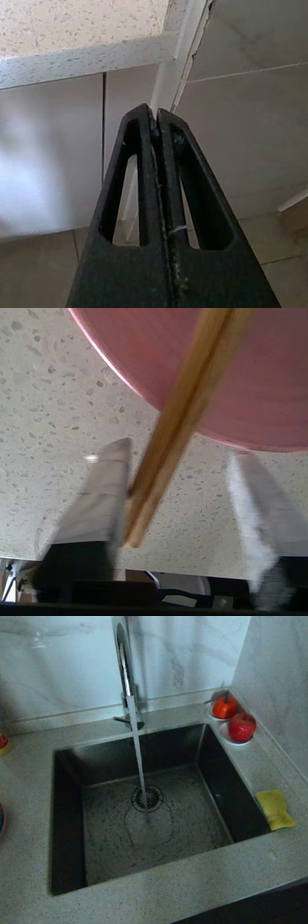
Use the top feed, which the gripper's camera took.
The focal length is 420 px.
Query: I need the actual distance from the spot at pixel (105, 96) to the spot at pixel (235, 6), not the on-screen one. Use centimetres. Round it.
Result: 18 cm
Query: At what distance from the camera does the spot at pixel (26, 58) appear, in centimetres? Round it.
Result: 30 cm
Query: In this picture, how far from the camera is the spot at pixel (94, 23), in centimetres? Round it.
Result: 32 cm
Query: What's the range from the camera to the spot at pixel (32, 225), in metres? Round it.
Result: 0.98 m
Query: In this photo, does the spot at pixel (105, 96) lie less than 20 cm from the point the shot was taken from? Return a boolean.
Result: false
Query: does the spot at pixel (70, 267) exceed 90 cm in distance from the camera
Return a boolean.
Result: true
